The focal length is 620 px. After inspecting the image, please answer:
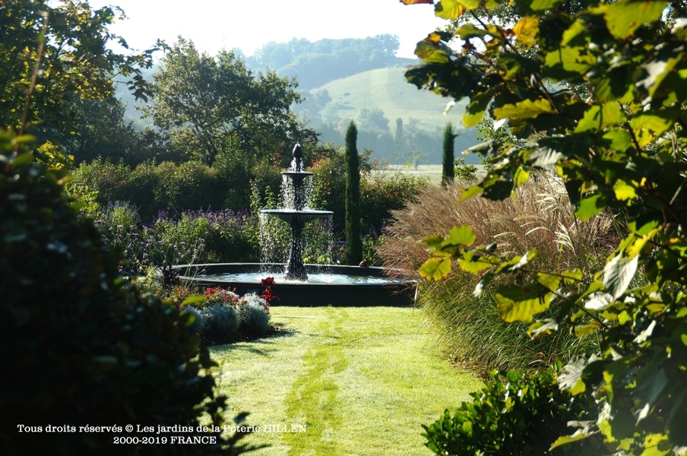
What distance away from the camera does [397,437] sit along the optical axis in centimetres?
413

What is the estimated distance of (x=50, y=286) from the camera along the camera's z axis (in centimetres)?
109

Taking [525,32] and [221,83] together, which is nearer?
[525,32]

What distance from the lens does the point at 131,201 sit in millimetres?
21031

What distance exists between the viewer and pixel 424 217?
8633 millimetres

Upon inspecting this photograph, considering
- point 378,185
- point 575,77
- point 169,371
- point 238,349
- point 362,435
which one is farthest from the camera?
point 378,185

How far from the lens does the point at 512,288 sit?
176cm

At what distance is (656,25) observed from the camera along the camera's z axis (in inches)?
57.8

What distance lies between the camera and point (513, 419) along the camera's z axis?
2.87m

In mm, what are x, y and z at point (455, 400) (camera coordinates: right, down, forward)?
(897, 1384, 4973)

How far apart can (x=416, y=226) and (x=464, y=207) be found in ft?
4.58

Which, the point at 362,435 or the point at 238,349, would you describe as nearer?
the point at 362,435

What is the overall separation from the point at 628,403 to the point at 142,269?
10248 mm

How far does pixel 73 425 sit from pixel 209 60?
36421 mm

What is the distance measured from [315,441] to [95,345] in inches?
121

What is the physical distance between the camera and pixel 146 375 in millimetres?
1137

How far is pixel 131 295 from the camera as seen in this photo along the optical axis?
1.47 metres

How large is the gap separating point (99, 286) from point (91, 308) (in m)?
0.05

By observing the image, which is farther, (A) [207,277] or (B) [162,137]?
(B) [162,137]

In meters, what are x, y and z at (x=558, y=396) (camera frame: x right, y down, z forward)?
(1.03, 0.81, 2.97)

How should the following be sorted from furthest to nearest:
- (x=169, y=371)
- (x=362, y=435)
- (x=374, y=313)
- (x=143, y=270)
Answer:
(x=143, y=270)
(x=374, y=313)
(x=362, y=435)
(x=169, y=371)

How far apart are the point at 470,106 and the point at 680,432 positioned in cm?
98

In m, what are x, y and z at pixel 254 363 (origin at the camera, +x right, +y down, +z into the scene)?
(-0.87, 1.33, 6.07)
